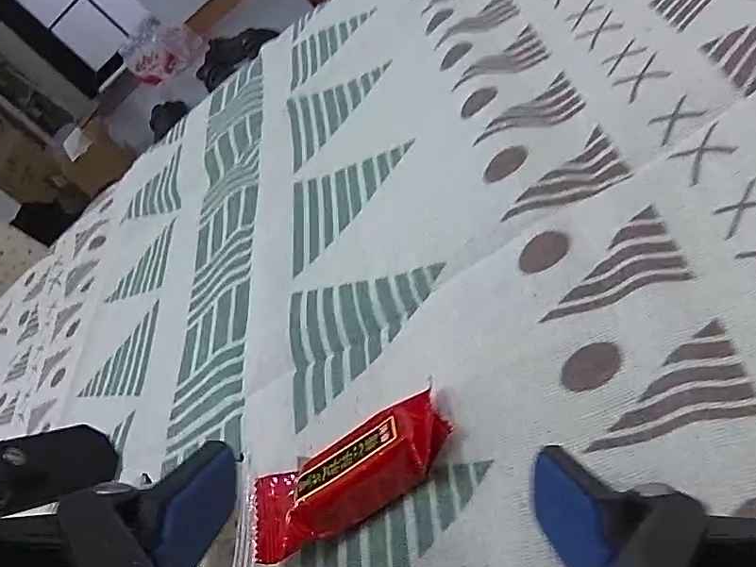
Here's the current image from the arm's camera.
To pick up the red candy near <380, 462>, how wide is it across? 0.9 inches.
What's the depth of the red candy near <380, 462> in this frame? 7.4 inches.
